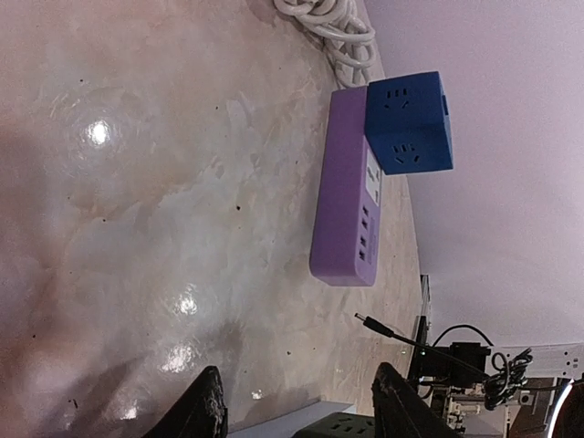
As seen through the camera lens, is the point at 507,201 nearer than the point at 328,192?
No

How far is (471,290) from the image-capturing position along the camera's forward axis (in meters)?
0.681

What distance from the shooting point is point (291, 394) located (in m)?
0.177

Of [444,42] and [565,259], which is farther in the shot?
[565,259]

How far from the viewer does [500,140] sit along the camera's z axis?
1.619 ft

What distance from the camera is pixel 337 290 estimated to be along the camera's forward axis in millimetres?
242

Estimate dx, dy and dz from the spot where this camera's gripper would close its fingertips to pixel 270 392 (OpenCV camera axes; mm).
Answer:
(-14, 44, 65)

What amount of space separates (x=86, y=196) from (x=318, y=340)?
0.575ft

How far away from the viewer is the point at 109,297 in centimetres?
8.9

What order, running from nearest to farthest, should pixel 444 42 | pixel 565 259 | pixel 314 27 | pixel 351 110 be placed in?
pixel 314 27
pixel 351 110
pixel 444 42
pixel 565 259

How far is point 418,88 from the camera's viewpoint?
0.214m

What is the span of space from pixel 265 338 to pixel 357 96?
190 millimetres

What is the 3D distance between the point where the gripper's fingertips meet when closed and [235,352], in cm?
5.4

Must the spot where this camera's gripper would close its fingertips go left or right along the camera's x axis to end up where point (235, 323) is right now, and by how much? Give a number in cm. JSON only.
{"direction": "left", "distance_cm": 2.7}

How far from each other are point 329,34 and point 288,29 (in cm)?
3.6

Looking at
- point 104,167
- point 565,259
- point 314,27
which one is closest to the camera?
point 104,167

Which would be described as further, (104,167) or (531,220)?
(531,220)

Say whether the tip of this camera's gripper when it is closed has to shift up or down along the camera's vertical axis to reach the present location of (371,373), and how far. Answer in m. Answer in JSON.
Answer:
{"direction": "down", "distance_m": 0.117}

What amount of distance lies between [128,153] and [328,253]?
0.134 m

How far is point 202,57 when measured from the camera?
128 millimetres

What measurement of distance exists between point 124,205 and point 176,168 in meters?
0.027

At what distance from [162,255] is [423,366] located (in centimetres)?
59.0

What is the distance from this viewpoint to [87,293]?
8.2 centimetres

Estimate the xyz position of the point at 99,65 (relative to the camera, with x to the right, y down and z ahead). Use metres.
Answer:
(-0.064, -0.051, 0.086)

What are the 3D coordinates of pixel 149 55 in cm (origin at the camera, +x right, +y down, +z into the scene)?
(-5.5, -6.2, 10.3)

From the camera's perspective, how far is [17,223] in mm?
65

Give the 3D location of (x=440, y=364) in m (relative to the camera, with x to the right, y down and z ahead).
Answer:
(0.277, 0.272, 0.521)
